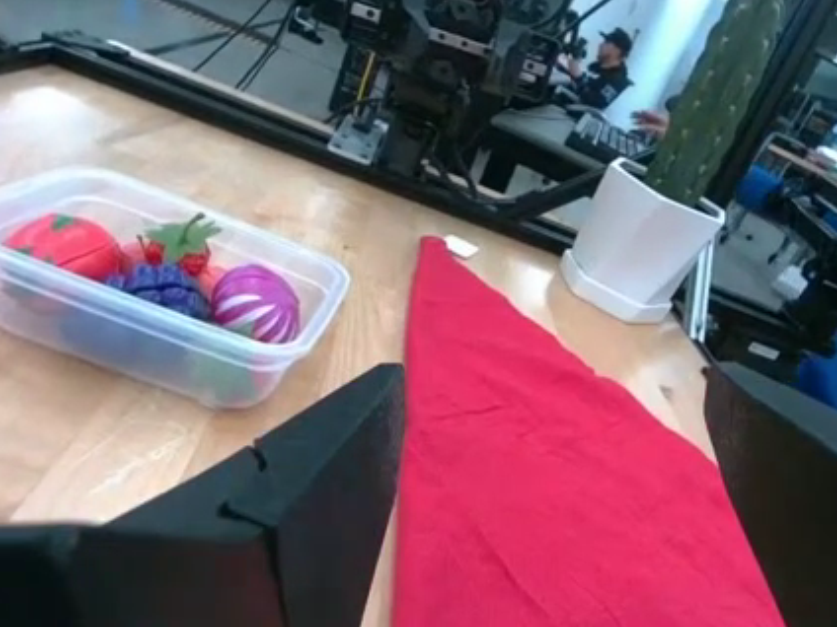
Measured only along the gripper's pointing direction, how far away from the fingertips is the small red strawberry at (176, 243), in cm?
23.7 centimetres
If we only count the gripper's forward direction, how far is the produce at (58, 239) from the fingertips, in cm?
19.7 centimetres
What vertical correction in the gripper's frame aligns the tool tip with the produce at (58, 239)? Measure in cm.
2.7 centimetres down
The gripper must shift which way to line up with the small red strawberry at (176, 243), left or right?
left
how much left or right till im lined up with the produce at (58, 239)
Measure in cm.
22.6 centimetres to the left
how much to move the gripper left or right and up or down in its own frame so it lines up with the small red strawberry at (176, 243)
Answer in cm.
19.0 centimetres to the left, then 4.1 centimetres down
